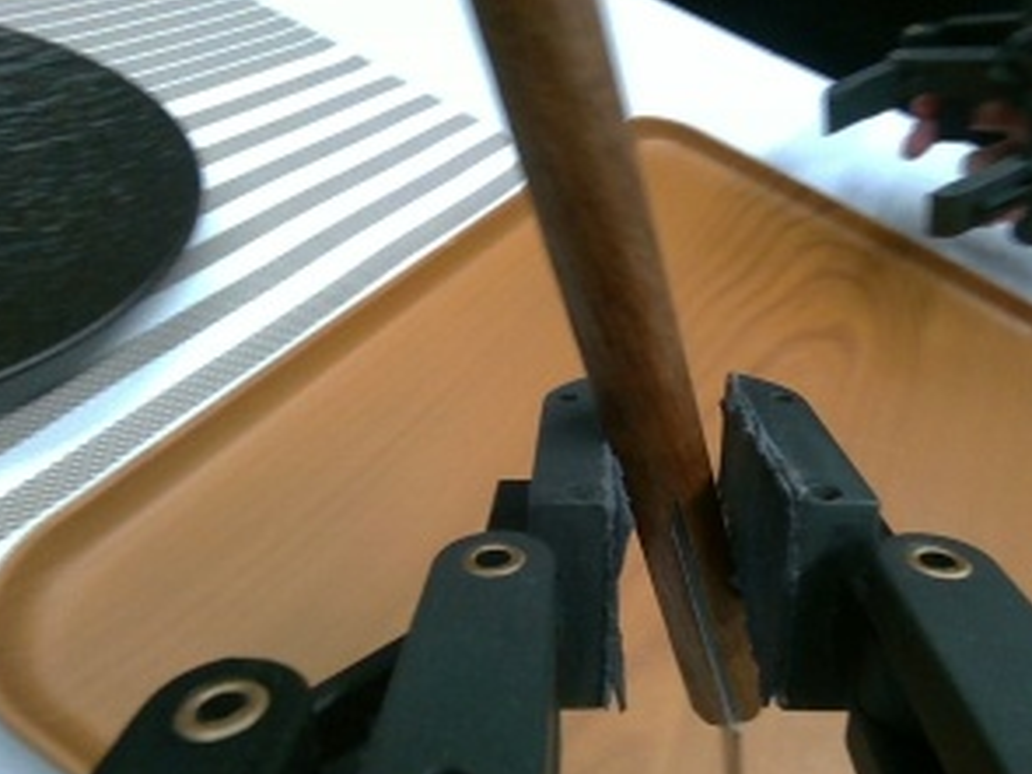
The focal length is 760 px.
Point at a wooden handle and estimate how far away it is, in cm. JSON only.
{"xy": [634, 376], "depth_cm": 8.4}
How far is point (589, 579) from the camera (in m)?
0.077
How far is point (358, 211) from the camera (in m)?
0.309
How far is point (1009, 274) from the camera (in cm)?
42.1
